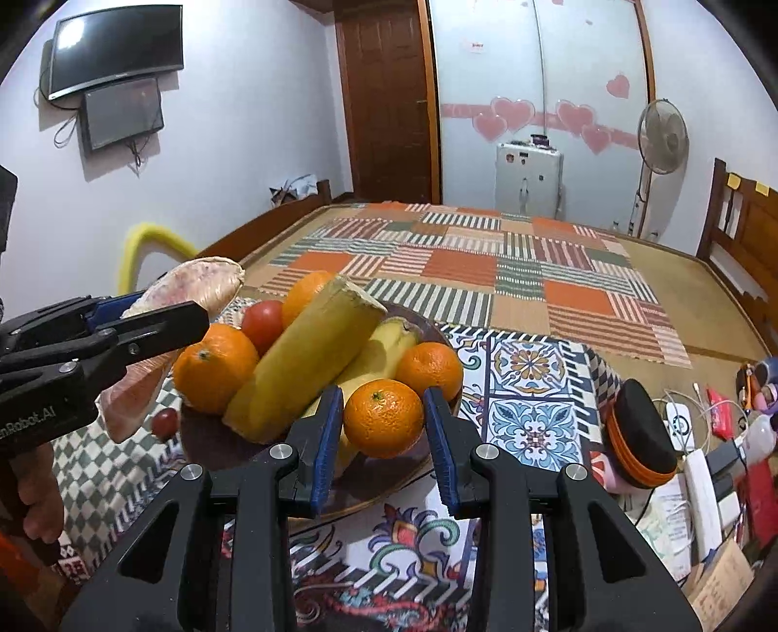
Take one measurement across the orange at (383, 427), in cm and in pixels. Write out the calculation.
True size: about 3.2 cm
Opposite edges: (383, 378), (383, 458)
Size in the image = 458 - 378 = 80 px
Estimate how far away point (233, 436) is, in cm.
16.9
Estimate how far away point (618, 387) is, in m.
0.263
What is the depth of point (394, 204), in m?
1.253
